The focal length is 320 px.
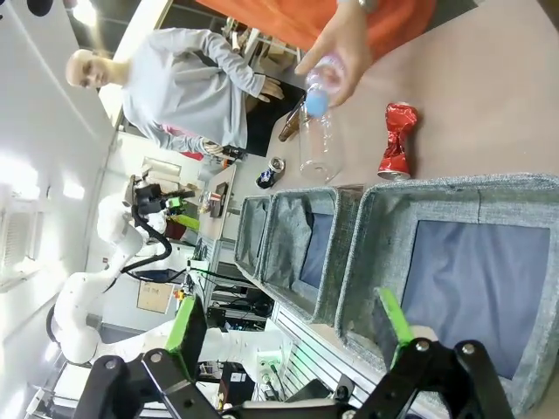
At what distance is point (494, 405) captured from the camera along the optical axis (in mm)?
61

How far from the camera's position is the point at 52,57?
208.7 cm

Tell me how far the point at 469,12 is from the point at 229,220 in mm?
2156

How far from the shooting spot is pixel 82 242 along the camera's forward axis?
13.473 feet

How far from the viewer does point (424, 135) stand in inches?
17.62

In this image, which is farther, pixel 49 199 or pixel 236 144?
pixel 49 199

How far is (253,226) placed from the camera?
1032mm

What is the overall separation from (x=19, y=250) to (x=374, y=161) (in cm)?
322.6

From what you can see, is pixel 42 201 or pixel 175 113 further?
pixel 42 201

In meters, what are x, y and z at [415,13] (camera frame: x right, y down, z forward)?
(0.263, -0.392, 0.482)

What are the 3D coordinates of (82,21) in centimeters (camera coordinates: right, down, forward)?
(-279.0, -275.0, 320.6)

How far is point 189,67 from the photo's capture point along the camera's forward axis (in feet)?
3.42

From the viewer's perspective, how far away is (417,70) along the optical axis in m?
0.48

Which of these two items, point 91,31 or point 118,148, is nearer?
point 91,31

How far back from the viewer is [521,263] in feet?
0.85

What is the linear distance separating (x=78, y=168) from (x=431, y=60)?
4275 millimetres

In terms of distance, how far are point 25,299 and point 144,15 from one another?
4948 mm

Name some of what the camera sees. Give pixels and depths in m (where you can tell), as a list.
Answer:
- Can basket (455, 188): 0.295 m
- small blue-capped bottle (315, 96)
